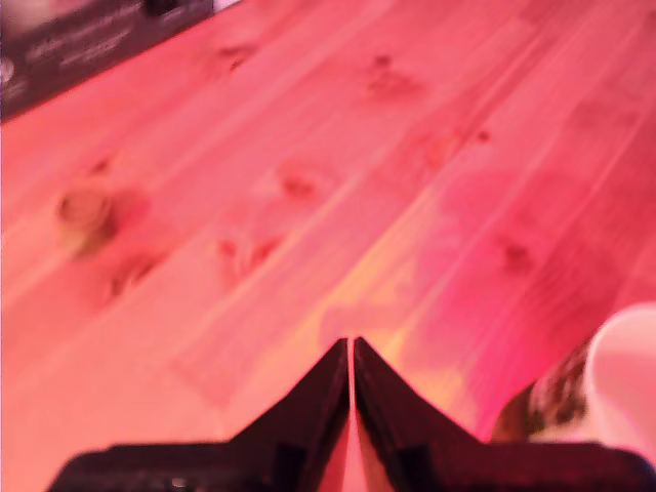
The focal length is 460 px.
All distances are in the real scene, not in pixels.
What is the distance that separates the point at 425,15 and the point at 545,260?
0.839 feet

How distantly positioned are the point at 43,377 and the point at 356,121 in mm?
264

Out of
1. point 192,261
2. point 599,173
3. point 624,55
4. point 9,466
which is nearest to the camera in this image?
point 9,466

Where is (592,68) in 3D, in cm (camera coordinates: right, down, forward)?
(22.5, -15.7, 39.9)

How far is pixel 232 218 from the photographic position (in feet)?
1.010

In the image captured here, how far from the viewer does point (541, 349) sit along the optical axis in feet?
0.902

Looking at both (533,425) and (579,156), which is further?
(579,156)

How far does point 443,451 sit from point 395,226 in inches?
10.36

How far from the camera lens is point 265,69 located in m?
0.378

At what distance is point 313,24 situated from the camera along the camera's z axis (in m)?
0.409

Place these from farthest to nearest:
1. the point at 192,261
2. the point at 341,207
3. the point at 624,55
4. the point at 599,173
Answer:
the point at 624,55 → the point at 599,173 → the point at 341,207 → the point at 192,261

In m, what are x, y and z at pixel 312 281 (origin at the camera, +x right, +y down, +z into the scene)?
(-0.012, 0.020, 0.289)

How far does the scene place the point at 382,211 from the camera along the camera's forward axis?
0.317 metres

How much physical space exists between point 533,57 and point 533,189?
144mm

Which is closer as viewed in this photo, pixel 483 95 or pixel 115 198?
pixel 115 198

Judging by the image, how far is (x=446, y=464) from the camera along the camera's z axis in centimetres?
5.4

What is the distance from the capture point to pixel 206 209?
1.018ft

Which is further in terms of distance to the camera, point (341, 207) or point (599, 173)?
point (599, 173)

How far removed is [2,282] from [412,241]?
253 millimetres

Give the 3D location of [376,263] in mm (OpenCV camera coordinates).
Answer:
(29, 9, 298)

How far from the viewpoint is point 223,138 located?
1.118ft

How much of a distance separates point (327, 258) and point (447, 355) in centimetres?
9.4

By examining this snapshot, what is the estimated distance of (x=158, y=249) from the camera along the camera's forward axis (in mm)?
294
